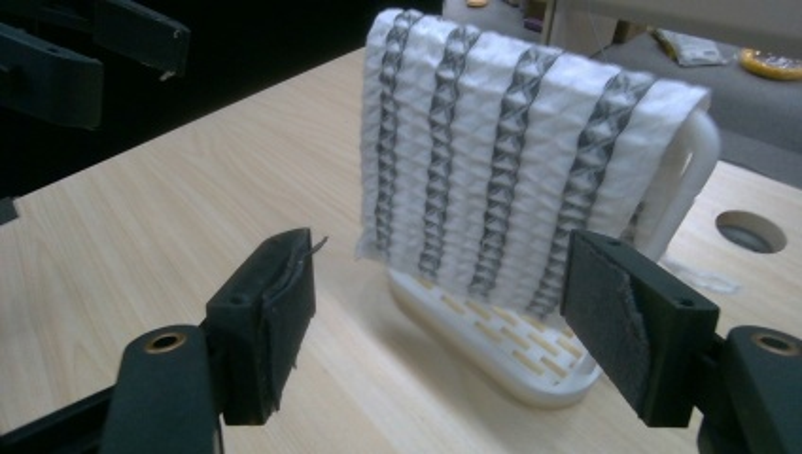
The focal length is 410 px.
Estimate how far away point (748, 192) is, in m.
0.37
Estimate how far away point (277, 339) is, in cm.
7.4
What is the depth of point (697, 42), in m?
1.79
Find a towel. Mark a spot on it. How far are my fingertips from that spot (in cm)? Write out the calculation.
Where the fingertips would meet: pixel (432, 250), depth ≈ 11.2 cm
Towel: pixel (519, 133), depth ≈ 16.3 cm
Ahead = object depth - fingertip depth = 16.3 - 11.2 = 5.1 cm
Right of the fingertips ≈ 3.8 cm
Down from the fingertips ≈ -4.4 cm
Straight-line distance = √(ahead² + right² + down²) = √(5.1² + 3.8² + (-4.4)²) = 7.7 cm
